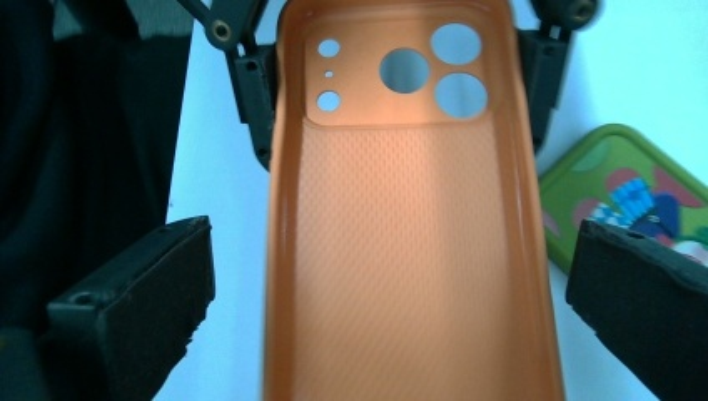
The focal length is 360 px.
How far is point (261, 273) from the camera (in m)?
0.177
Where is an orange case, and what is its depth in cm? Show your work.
Pixel: (409, 319)
Endpoints: (271, 200), (536, 200)
Size in pixels = 536 - 271 = 265 px
Actual size ≈ 7.7 cm
Depth = focal length * actual size / size in pixels = 360 * 7.7 / 265 = 10.5 cm
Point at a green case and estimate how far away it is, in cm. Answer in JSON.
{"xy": [615, 182], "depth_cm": 17.1}
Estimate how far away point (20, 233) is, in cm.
23.3
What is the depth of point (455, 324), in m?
0.105
